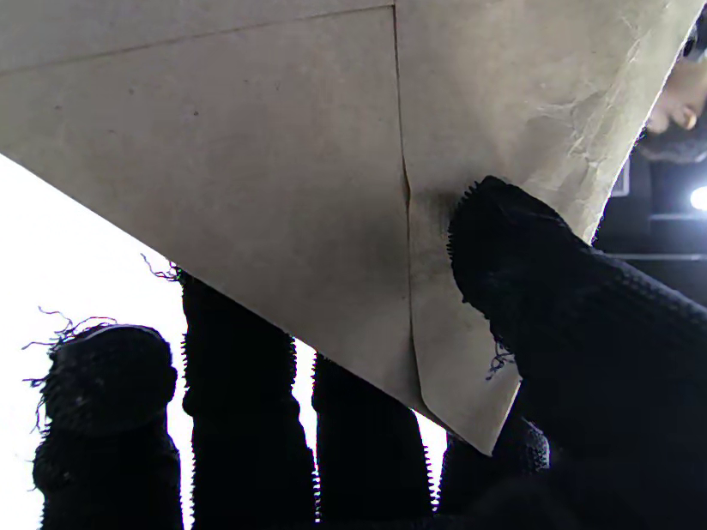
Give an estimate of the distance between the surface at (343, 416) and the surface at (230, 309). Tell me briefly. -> Roughly 0.032 m.
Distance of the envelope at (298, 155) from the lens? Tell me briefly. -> It's 0.084 m away.
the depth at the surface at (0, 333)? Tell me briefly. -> 0.344 m from the camera.
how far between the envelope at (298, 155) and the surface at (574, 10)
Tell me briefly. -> 0.078 m
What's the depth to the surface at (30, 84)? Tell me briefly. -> About 0.063 m.
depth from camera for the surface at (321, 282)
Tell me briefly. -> 0.091 m or so.
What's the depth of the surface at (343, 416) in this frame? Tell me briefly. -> Roughly 0.097 m from the viewpoint.
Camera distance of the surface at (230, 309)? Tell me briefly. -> Estimated at 0.087 m.
